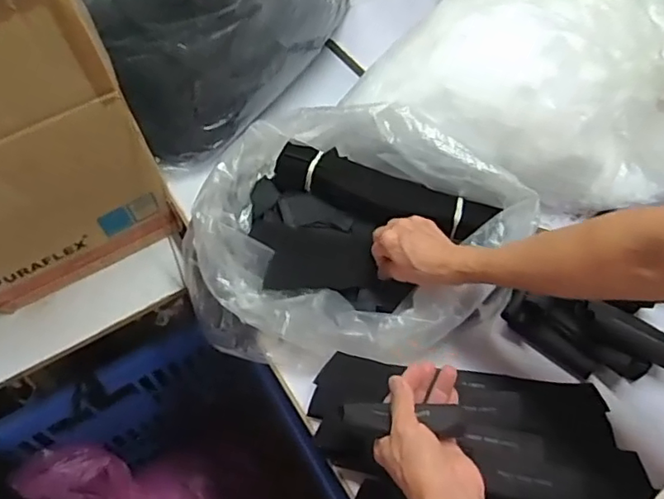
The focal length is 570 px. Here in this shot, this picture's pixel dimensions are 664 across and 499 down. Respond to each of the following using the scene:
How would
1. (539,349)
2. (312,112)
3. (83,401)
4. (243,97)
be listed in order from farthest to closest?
(83,401)
(243,97)
(312,112)
(539,349)

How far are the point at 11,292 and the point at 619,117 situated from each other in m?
0.84

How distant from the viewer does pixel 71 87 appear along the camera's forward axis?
66.2 centimetres

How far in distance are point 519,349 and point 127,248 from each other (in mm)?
584

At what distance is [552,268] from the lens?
492mm

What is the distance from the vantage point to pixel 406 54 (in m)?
0.76

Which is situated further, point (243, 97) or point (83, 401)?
point (83, 401)

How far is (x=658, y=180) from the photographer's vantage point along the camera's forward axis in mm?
693

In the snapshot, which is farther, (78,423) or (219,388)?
(219,388)

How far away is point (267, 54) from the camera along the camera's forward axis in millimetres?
824

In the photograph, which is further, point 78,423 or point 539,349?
point 78,423

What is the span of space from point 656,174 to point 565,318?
218mm

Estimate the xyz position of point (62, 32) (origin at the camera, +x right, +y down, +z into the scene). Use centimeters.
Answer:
(-29.2, -23.5, 61.7)

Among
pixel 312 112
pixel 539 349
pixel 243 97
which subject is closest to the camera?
pixel 539 349

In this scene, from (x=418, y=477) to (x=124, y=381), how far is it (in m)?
0.76

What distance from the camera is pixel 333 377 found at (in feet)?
2.08

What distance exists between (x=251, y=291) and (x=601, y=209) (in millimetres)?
452

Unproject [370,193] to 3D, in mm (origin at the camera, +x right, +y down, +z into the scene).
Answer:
(49, -71, 732)

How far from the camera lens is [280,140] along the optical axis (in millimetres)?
754

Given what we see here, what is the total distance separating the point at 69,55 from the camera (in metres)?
0.64

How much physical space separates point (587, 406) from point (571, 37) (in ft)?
1.35

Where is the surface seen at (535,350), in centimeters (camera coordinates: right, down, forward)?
(23.6, 11.7, 66.0)

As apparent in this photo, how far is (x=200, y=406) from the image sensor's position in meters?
1.23
